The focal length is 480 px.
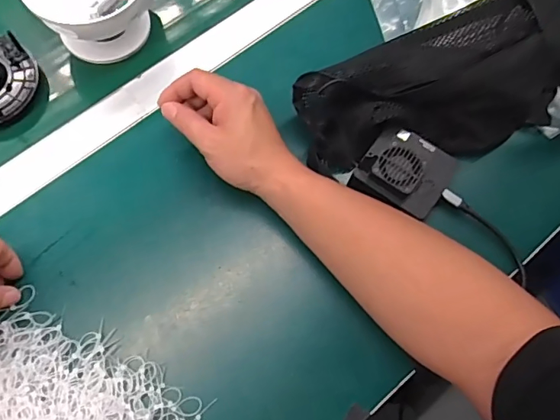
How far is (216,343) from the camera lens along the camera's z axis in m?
0.417

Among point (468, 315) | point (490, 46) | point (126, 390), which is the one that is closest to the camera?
point (468, 315)

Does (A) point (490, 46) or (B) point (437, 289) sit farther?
(A) point (490, 46)

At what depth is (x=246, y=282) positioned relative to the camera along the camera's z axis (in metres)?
0.432

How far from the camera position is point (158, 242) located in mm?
442

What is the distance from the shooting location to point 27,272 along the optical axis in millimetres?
420

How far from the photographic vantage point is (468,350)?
340 mm

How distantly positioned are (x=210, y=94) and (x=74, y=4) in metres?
0.160

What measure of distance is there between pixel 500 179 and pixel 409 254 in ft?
0.572

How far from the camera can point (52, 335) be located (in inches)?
15.75

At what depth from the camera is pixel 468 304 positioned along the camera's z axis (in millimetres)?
343

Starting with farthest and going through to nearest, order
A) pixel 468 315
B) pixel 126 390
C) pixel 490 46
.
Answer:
pixel 490 46 > pixel 126 390 > pixel 468 315

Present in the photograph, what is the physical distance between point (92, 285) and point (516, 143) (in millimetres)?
429

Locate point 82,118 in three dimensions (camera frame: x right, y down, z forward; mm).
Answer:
(-203, -93, 490)

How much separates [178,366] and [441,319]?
21.8cm

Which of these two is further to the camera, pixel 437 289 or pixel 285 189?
pixel 285 189

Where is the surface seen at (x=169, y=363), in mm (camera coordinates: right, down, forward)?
(-95, 131, 405)

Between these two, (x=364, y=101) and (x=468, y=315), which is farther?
(x=364, y=101)

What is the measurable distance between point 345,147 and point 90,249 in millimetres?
253

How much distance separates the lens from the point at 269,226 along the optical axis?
44.0 cm

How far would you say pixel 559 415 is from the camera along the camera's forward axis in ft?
0.894

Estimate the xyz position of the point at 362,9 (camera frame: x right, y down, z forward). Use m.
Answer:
(0.089, -0.217, 0.533)

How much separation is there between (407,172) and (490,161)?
0.106 meters
